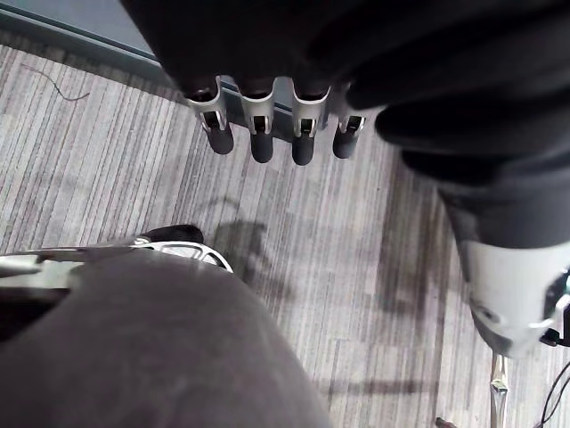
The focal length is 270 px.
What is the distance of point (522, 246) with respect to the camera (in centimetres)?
7.8

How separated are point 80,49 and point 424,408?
43.64 inches

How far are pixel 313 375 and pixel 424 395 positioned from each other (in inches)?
13.23

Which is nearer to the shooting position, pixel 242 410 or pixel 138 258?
pixel 242 410

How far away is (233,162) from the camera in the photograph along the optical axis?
1.974ft

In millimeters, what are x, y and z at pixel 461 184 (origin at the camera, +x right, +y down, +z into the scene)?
(43, -10, 69)

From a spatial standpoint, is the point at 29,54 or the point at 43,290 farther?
the point at 29,54

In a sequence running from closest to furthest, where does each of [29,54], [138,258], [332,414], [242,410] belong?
[242,410], [138,258], [29,54], [332,414]

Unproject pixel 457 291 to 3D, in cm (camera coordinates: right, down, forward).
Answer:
(47.1, 19.8, 78.4)

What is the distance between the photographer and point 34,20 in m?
0.39

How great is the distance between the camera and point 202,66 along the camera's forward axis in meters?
0.08

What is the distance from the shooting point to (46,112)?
0.50 metres

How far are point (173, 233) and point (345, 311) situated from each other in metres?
0.43

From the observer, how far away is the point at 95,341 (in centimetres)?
6.8

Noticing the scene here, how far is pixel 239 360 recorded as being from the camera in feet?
0.25

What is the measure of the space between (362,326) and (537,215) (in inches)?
26.45

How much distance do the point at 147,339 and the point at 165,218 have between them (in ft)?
1.74

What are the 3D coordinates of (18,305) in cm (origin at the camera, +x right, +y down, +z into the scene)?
(-8.1, 2.4, 7.9)

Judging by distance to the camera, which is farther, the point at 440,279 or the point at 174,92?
the point at 440,279

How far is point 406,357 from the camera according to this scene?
2.342 ft

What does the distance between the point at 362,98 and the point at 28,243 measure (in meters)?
0.64

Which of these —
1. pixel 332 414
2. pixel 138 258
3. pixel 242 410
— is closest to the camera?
pixel 242 410

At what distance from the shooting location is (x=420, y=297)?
740mm
